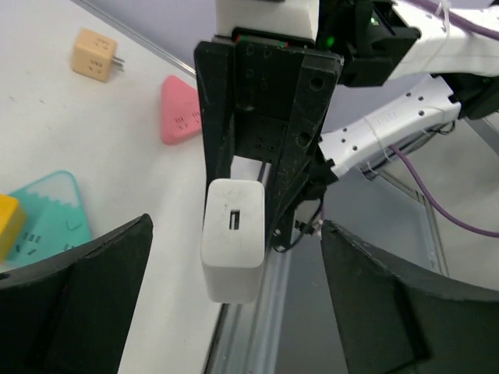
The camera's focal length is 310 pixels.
When the teal mountain-shaped power strip and the white adapter block at [232, 241] are compared, the object closer to the robot's fingertips is the white adapter block.
Compared with the white adapter block at [232, 241], the yellow cube at [12, 216] sits to the left in the photo.
the white adapter block at [232, 241] is the destination; in depth from the camera, the yellow cube at [12, 216] goes closer
